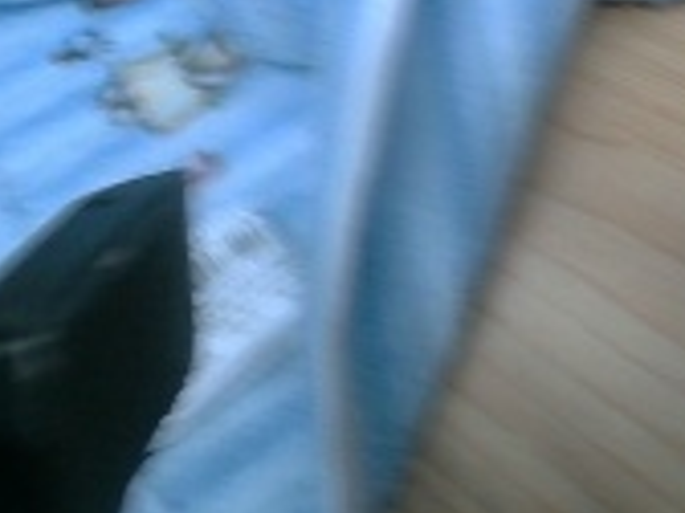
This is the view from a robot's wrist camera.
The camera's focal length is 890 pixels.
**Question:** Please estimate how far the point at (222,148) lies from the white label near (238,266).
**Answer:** 1.1 inches

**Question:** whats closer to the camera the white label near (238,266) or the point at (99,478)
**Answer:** the point at (99,478)

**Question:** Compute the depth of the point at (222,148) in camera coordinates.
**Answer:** 7.3 inches

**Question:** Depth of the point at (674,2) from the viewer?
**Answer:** 7.2 inches

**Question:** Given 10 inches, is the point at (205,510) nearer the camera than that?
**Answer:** yes

